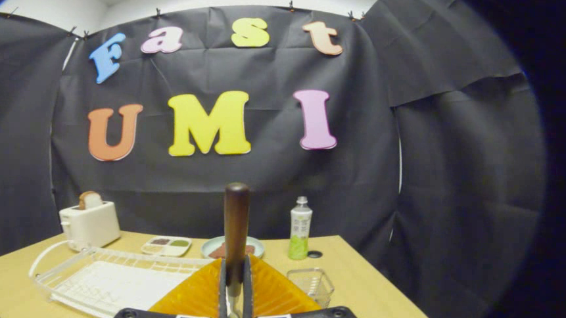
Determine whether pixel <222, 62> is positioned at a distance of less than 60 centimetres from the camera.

No

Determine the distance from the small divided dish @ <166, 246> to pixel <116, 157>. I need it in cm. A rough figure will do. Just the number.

52

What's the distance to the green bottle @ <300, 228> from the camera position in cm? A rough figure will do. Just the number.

57

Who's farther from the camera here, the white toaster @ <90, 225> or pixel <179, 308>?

white toaster @ <90, 225>

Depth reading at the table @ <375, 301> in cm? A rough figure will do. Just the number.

32

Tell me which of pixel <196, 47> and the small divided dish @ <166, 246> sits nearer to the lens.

small divided dish @ <166, 246>

